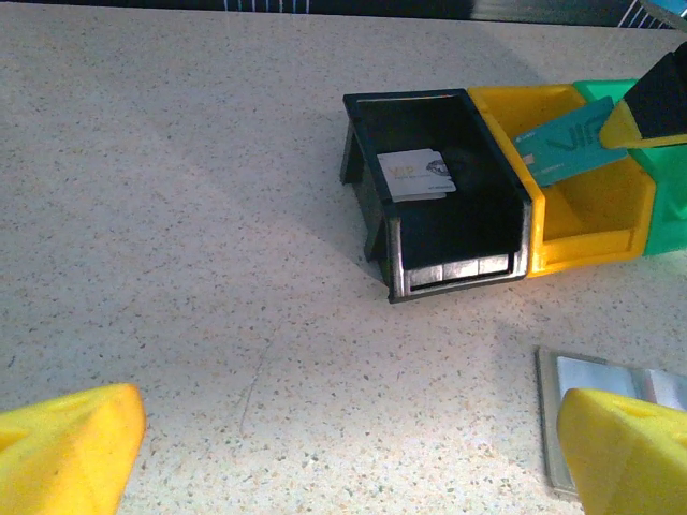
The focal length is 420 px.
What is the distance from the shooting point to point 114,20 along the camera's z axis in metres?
0.52

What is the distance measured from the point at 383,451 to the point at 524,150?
299mm

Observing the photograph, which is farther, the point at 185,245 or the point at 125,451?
the point at 185,245

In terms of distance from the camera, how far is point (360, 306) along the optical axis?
0.34 meters

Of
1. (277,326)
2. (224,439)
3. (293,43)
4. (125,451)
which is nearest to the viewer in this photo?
(125,451)

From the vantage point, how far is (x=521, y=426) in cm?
30.7

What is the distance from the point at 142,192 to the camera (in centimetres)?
38.2

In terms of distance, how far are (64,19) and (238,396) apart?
0.52 meters

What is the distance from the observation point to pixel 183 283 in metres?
0.34

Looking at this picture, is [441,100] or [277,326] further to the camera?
[441,100]

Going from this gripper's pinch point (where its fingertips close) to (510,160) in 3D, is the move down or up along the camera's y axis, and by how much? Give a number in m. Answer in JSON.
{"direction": "up", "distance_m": 0.114}

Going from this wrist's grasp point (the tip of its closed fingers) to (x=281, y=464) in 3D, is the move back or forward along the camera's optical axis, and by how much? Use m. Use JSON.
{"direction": "forward", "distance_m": 0.183}

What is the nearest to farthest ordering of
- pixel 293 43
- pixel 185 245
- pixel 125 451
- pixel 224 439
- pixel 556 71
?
pixel 125 451, pixel 224 439, pixel 185 245, pixel 293 43, pixel 556 71

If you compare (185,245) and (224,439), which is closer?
(224,439)

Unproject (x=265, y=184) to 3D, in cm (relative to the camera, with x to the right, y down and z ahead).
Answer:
(-7.5, -7.0, 40.4)

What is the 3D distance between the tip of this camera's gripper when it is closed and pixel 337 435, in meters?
0.22

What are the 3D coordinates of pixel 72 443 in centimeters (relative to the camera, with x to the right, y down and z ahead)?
(-4.7, 3.2, 7.1)

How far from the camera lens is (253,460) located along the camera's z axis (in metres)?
0.28

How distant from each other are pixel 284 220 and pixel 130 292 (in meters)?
0.14

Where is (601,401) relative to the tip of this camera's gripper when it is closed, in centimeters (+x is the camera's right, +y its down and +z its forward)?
(4.9, -0.6, -1.3)

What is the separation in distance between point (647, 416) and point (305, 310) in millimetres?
277

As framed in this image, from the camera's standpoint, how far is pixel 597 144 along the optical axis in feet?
1.15

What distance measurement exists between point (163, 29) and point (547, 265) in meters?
0.53

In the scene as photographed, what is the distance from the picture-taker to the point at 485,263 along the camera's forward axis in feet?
1.09

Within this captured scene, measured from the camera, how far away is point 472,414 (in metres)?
0.31

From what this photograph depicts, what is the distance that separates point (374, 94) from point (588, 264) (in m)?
0.24

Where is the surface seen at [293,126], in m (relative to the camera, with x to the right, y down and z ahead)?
(-0.054, -0.142, 0.452)
